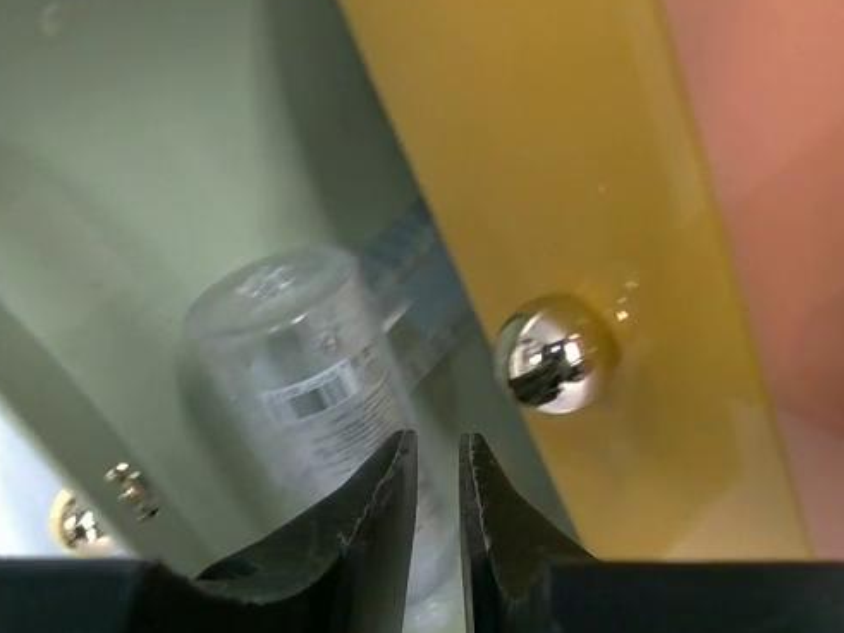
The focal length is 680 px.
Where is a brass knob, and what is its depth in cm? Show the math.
Position in the image: (556, 353)
Edge pixels: (514, 314), (597, 397)
Size in the image = sqrt((597 - 514)**2 + (397 - 314)**2) = 117 px
Real size ~ 2.2 cm
Distance = focal length * real size / size in the image = 680 * 2.2 / 117 = 12.8 cm
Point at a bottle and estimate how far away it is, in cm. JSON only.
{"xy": [287, 339], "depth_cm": 14.2}
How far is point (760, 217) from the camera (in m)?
0.08
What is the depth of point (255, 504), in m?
0.24
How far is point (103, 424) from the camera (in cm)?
21.3
